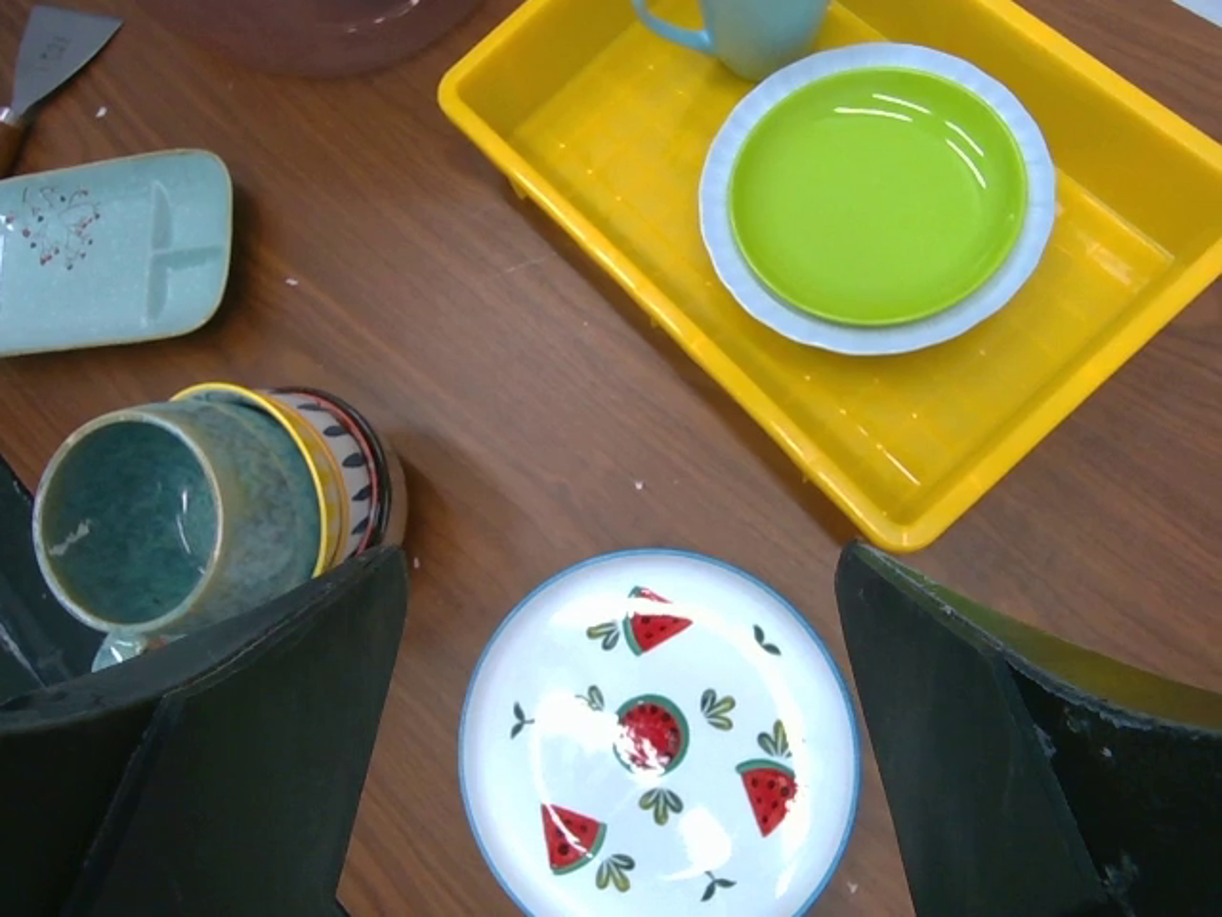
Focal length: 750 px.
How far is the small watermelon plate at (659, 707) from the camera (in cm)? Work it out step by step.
Actual size: about 20.8 cm
Edge pixels: (461, 732), (856, 732)
Size in the image = 856 - 461 = 395 px
Depth = focal length * actual size / size in the image = 750 * 20.8 / 395 = 39.5 cm
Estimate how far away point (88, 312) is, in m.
0.515
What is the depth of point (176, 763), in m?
0.074
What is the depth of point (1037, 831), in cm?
7.7
